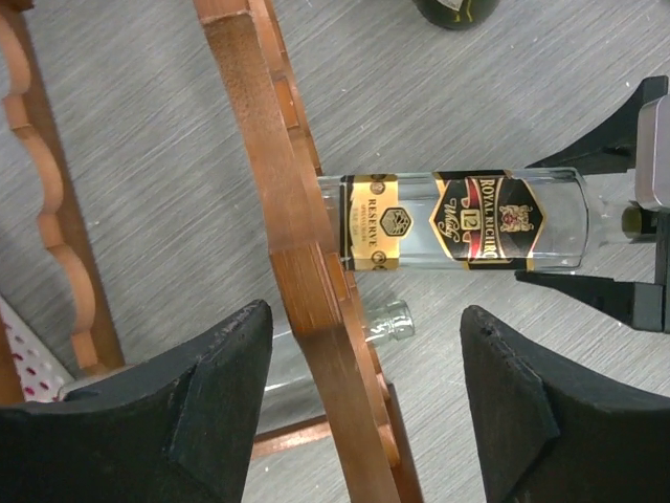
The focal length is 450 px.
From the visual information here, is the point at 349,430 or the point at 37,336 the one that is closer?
the point at 349,430

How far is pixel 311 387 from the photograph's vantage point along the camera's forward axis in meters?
0.390

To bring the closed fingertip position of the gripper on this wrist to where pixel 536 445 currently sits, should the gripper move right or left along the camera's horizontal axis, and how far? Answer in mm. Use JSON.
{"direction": "right", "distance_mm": 24}

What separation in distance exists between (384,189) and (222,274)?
0.180 m

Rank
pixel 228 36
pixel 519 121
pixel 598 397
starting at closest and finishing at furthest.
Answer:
pixel 598 397, pixel 228 36, pixel 519 121

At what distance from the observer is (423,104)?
389mm

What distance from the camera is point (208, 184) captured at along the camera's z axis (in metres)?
0.399

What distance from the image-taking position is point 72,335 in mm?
365

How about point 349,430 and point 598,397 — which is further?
point 349,430

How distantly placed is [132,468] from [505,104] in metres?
0.400

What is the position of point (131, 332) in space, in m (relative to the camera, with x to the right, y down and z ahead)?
(-0.174, 0.070, 0.401)

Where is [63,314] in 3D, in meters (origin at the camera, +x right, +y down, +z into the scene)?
(-0.232, 0.054, 0.405)

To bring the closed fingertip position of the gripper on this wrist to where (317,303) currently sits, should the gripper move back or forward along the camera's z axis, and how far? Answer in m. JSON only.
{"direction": "back", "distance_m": 0.018}

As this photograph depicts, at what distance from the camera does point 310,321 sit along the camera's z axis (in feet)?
0.431

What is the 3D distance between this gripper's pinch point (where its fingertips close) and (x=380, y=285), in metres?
0.241

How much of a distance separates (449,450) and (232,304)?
225 millimetres

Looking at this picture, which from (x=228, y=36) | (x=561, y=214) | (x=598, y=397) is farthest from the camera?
(x=561, y=214)

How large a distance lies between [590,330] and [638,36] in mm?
264

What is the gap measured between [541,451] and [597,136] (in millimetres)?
233

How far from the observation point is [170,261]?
0.400 m

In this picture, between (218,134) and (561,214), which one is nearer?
(561,214)

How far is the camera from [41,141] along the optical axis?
14.65 inches

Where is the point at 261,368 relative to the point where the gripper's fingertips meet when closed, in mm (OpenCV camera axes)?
(-30, 14, -19)

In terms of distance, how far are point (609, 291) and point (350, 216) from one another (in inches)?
6.06

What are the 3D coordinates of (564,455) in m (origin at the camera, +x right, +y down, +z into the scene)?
(0.033, 0.029, 0.061)

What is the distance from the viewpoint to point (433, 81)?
1.277 feet

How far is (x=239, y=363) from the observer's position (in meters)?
0.108
